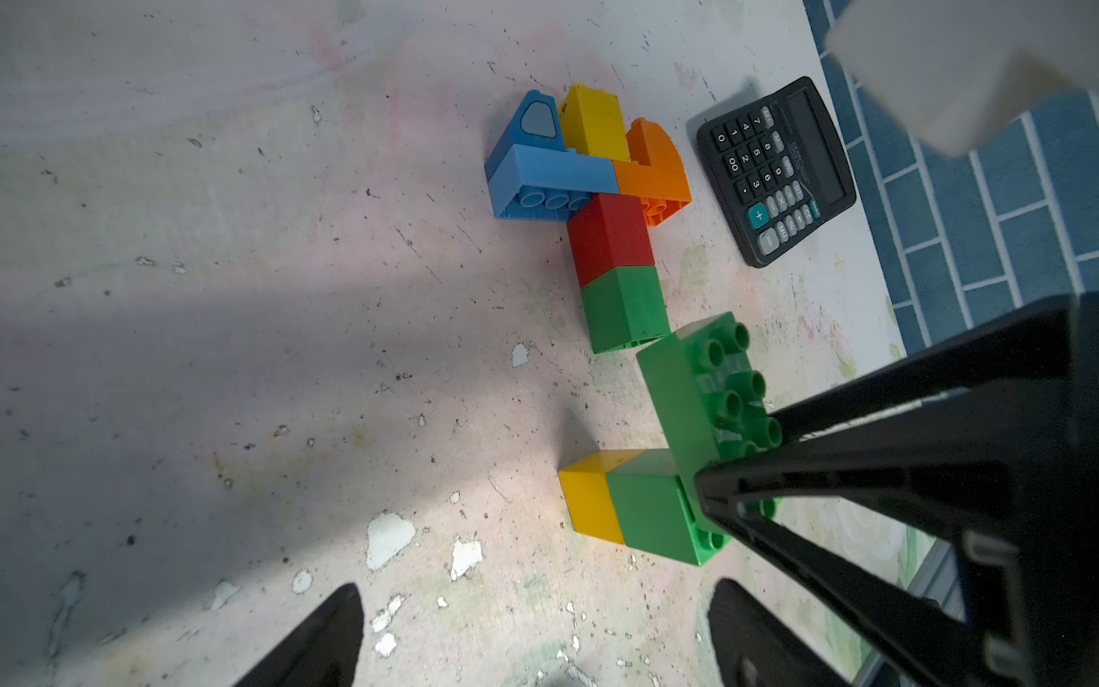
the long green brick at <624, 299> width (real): 0.044 m.
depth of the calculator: 0.328 m.
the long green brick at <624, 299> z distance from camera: 0.202 m.
